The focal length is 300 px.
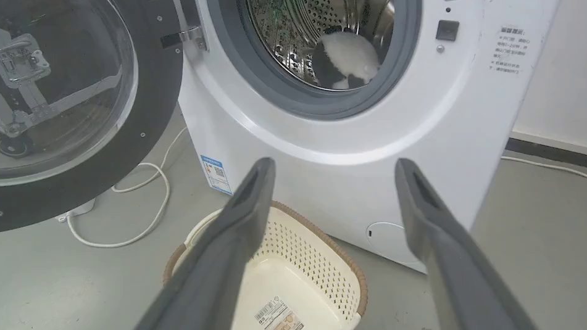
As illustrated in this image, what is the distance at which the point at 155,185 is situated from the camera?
91.8cm

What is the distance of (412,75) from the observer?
377 millimetres

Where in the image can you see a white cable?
[148, 231]

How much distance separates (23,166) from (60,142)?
51mm

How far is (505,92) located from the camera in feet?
1.012

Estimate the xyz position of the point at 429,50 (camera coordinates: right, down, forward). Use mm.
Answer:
(166, -140, 348)

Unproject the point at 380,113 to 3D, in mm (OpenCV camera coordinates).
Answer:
(130, -77, 438)

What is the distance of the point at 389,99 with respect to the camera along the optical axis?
416mm

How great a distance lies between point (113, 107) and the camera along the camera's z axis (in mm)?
481

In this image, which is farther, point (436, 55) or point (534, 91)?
point (534, 91)

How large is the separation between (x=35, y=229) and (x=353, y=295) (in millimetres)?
841

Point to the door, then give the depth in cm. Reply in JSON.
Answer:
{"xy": [162, 84], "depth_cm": 51.8}

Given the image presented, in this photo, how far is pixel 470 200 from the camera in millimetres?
419

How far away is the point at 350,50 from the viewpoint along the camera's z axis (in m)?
0.641

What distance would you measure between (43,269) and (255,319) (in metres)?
0.529

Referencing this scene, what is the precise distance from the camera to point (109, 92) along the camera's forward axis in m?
0.470

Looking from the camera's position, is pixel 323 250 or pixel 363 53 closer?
pixel 323 250

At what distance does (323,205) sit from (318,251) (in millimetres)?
97

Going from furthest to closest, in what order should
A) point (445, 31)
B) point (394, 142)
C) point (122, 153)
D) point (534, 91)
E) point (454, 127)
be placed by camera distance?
point (534, 91), point (122, 153), point (394, 142), point (454, 127), point (445, 31)
